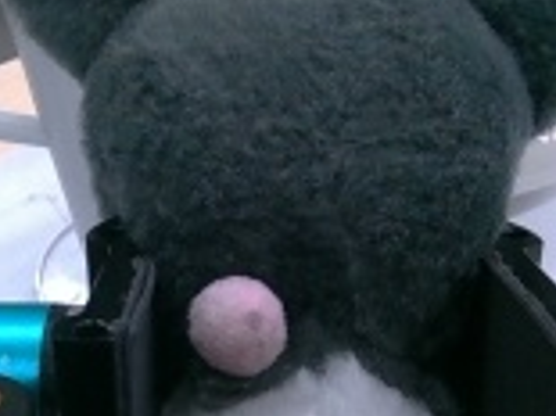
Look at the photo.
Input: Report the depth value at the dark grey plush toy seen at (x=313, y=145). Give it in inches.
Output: 3.2 inches
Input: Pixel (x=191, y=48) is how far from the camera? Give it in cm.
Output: 8.4 centimetres
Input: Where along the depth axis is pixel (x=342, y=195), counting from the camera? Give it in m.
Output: 0.082 metres
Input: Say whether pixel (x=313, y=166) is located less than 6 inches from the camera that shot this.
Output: yes
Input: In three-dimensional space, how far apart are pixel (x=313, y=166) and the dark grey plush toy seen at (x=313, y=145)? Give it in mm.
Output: 2 millimetres
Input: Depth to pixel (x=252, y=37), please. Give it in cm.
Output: 8.4 centimetres
